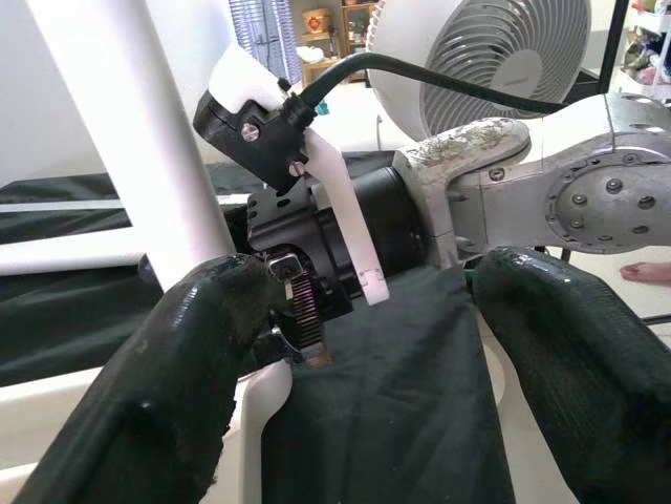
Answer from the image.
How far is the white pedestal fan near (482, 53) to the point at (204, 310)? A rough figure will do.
0.52 meters
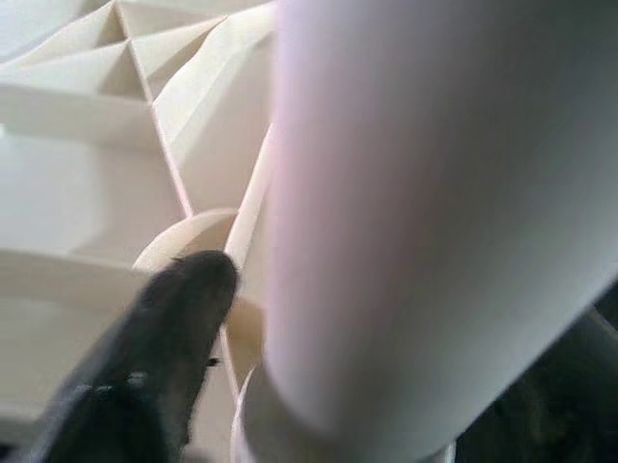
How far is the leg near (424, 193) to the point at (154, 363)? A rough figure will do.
0.05 meters
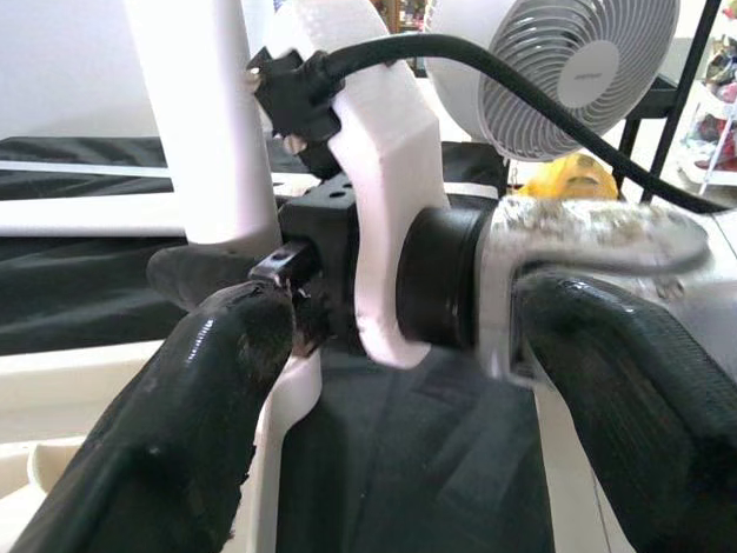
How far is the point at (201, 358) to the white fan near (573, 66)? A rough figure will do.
0.54 meters
